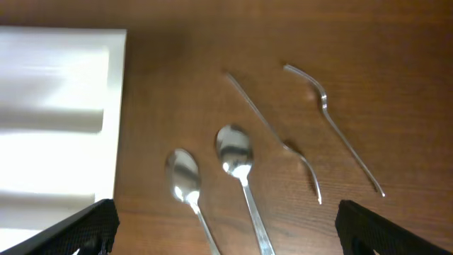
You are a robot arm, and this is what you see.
### The large metal spoon at (235, 153) sideways from the fingers: how far?
0.5 inches to the right

### Along the gripper's pointing direction, would the large metal spoon at (235, 153) lie beyond a 4.8 inches advance?
yep

